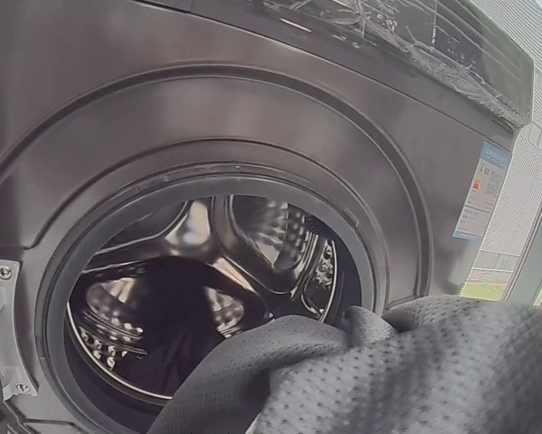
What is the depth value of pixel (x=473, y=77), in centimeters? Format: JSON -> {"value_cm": 26.3}
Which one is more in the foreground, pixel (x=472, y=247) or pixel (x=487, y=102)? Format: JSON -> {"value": "pixel (x=487, y=102)"}
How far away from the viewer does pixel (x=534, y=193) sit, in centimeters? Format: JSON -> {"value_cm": 144.1}
